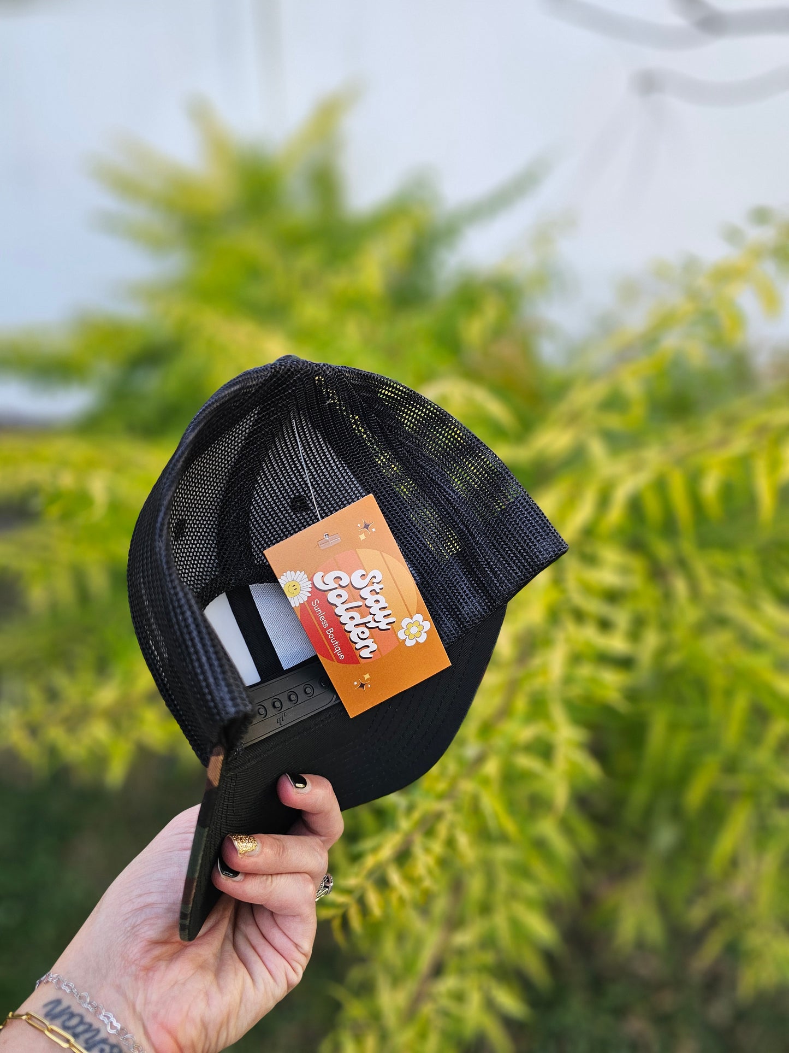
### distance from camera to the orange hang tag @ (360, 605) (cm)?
40.7 cm

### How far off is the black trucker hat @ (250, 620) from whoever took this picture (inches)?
16.3 in

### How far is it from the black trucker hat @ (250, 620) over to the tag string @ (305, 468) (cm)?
7.4 cm

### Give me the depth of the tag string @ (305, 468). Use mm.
420 mm

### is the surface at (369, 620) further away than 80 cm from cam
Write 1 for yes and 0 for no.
0

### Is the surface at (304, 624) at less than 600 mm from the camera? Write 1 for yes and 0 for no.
1

